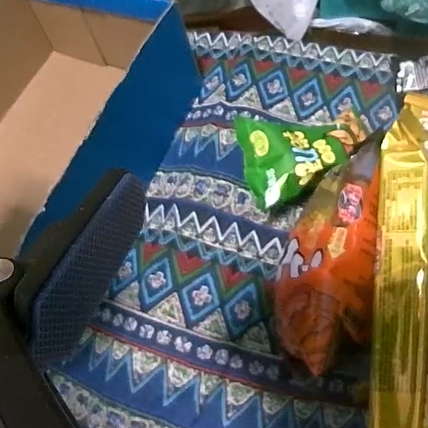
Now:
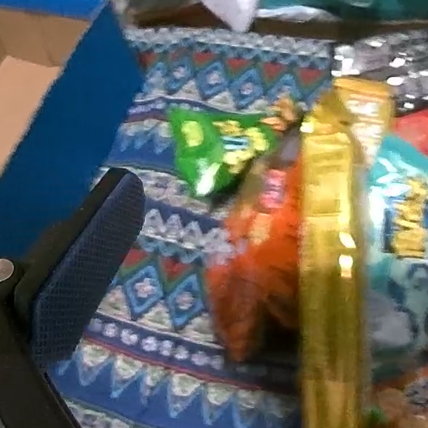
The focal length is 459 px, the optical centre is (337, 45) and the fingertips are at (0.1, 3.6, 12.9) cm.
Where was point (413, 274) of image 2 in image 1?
out of view
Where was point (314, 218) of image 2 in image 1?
[391, 233]
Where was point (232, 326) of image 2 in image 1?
[308, 339]
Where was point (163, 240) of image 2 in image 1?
[221, 248]
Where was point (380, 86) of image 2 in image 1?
out of view
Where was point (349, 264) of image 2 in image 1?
[421, 280]
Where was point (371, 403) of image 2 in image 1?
out of view
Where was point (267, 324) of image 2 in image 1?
[340, 337]
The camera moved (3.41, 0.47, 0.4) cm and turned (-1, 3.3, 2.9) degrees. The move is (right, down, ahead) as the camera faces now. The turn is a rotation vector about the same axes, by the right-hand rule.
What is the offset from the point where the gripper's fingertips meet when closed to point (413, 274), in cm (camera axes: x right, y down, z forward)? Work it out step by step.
Same point in image 1: out of view, so can't triangulate
Depth: about 25.3 cm
Right of the camera: about 4.7 cm
Down from the camera: about 14.0 cm
Offset = (right, down, depth) - fingertips = (4.7, 14.0, 25.3) - (0.1, 3.6, 12.9) = (4.6, 10.4, 12.4) cm
Is that point where the fingertips would close? no
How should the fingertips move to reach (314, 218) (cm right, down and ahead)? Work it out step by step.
Same point in image 1: (391, 233)
Lens distortion: too large to triangulate
Depth: about 24.2 cm
Right of the camera: about -1.3 cm
Down from the camera: about 9.6 cm
Offset = (right, down, depth) - fingertips = (-1.3, 9.6, 24.2) - (0.1, 3.6, 12.9) = (-1.4, 6.0, 11.3) cm
Is that point where the fingertips would close? no
